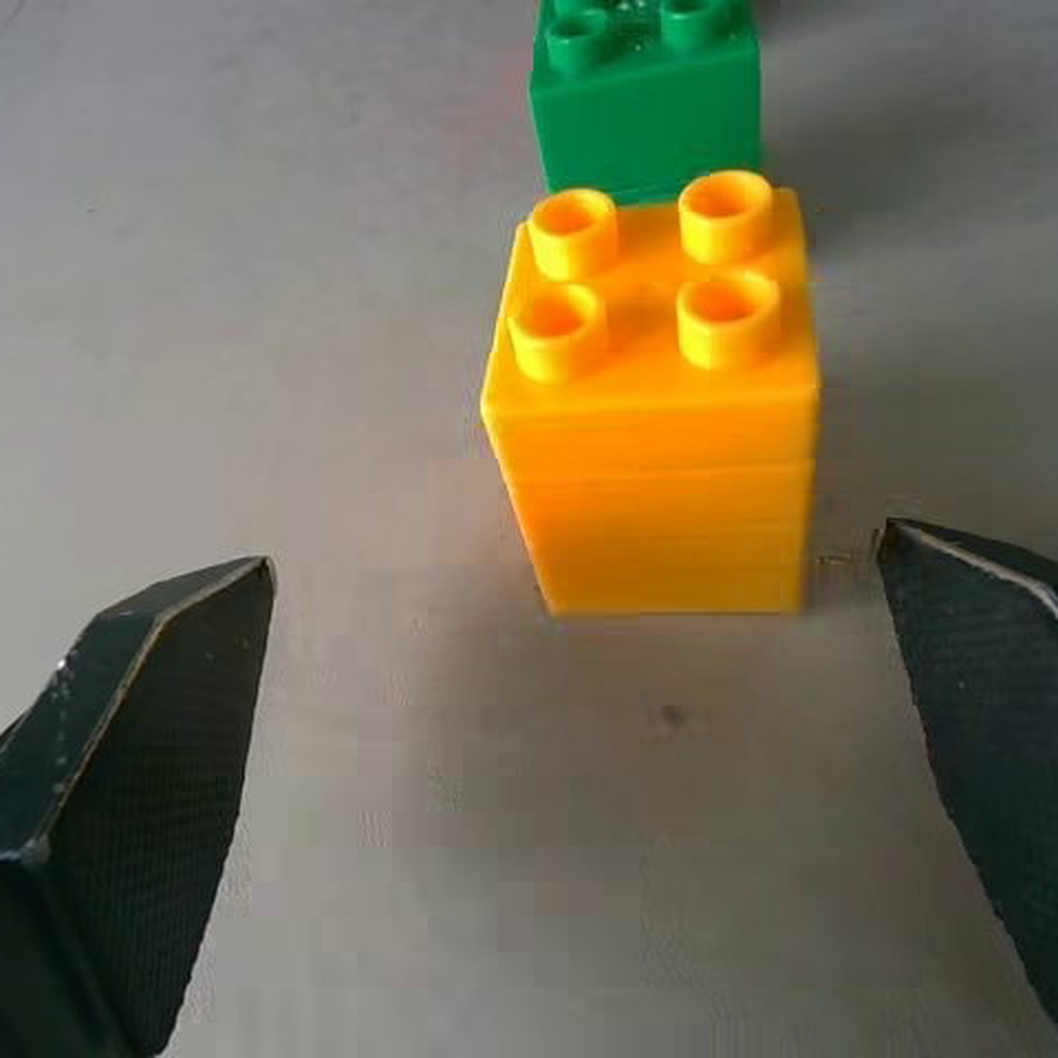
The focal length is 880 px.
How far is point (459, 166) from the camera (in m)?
0.175
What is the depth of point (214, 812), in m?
0.079
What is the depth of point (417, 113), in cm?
19.0
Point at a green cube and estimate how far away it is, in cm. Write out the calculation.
Pixel: (642, 89)
Opposite edges: (530, 101), (759, 101)
Span in pixels = 759 − 530 = 229 px
Physical span ≈ 3.3 cm
Distance = focal length × physical span / span in pixels = 880 × 3.3 / 229 = 12.7 cm
